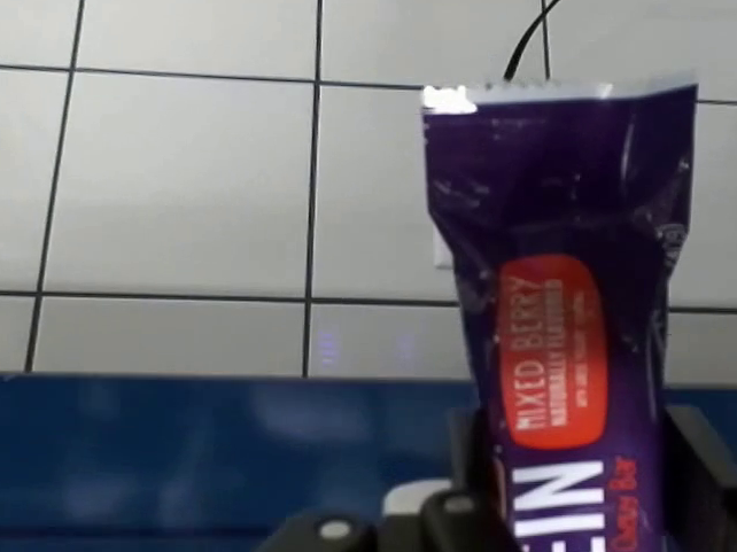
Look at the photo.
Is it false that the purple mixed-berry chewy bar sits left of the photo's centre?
yes
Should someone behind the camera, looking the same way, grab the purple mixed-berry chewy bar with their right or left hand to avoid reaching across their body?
right
